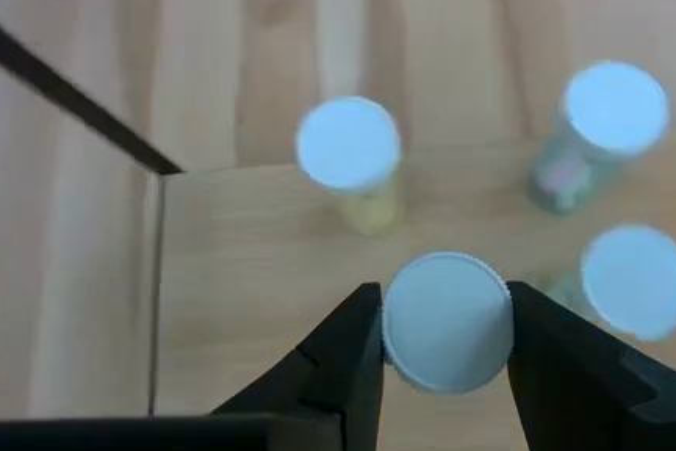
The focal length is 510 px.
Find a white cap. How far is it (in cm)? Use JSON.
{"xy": [446, 304], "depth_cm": 9.4}
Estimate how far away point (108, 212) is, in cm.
24.1
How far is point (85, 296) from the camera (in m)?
0.230
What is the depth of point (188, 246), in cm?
20.6
